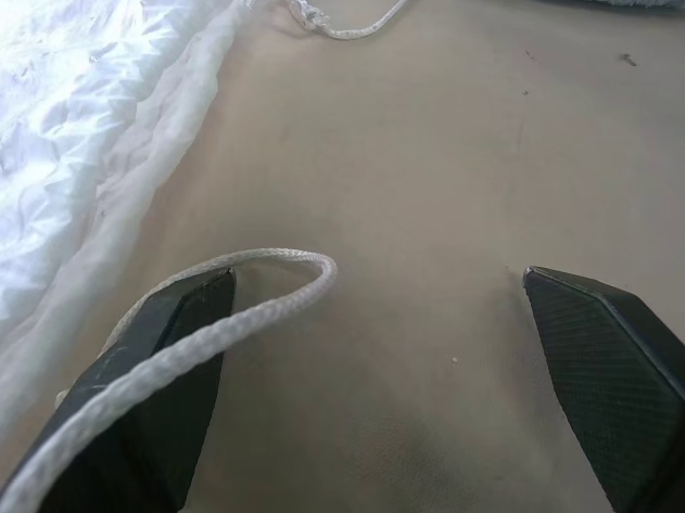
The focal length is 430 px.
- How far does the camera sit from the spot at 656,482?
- roughly 0.060 meters
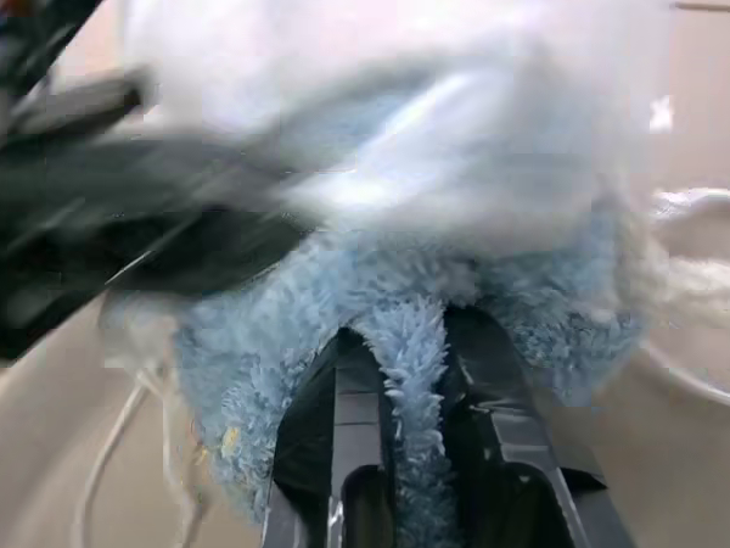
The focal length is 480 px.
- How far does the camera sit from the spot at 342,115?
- roughly 0.081 meters
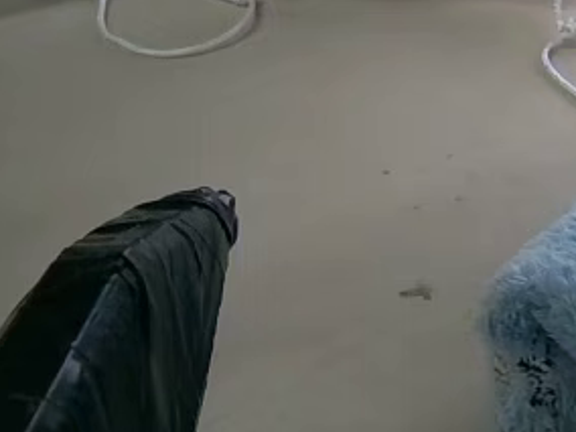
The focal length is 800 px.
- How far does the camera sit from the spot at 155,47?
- roughly 0.325 meters
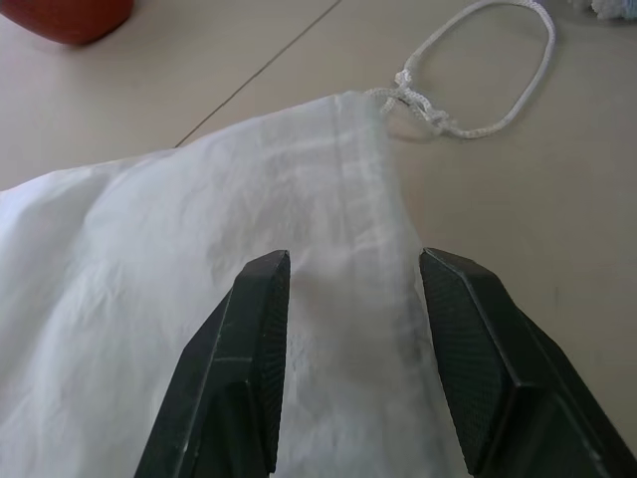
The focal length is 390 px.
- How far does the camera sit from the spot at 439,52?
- roughly 0.168 meters
